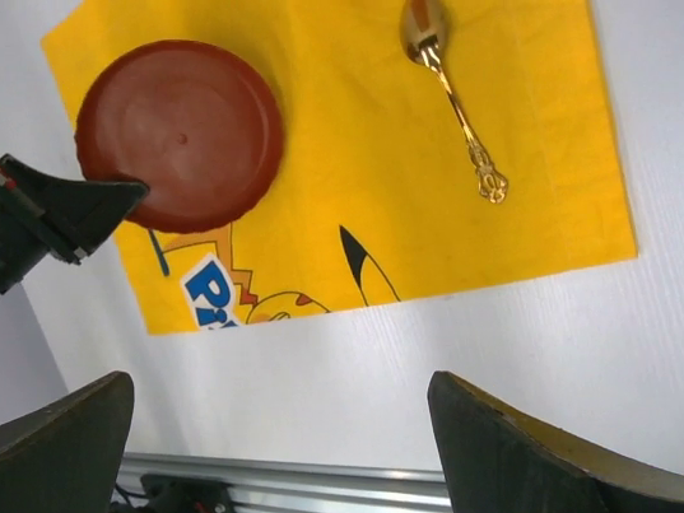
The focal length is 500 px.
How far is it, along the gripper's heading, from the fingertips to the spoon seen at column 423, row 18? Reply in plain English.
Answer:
Counting only the direction the gripper points, the spoon seen at column 423, row 18 is ahead of the jaw tips by 30.9 cm.
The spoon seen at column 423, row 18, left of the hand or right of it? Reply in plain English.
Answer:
To grasp the spoon seen at column 423, row 18, the jaws have to slide right.
